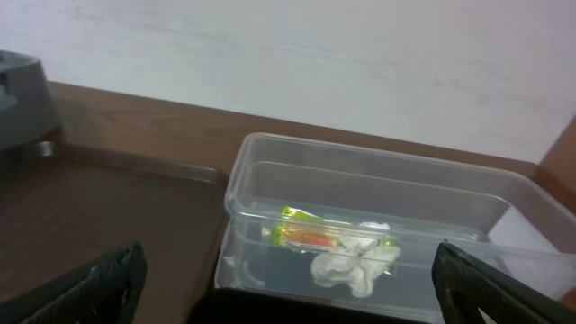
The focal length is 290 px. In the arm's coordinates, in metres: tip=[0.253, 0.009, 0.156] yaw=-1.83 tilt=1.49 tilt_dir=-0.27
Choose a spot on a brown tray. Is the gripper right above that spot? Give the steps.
Brown tray: pixel (91, 201)
Spot straight below the gripper: below the picture
Gap right in the picture ≈ -0.205 m
Gap up in the picture ≈ 0.197 m
Picture right, in the arm's axes = (cos(yaw), sin(yaw)) = (cos(-1.83), sin(-1.83)) = (-0.256, -0.967)
Picture up, in the arm's axes = (-sin(yaw), cos(yaw)) = (0.967, -0.256)
Move = gap right * picture right + gap up * picture up = -0.205 * (-0.256, -0.967) + 0.197 * (0.967, -0.256) = (0.243, 0.148) m
New position = tip + move = (0.253, 0.009) + (0.243, 0.148) = (0.496, 0.157) m
Length of the move = sqrt(0.243^2 + 0.148^2) = 0.285 m
Lined up (within 0.02 m)? 0.285 >= 0.02, so no
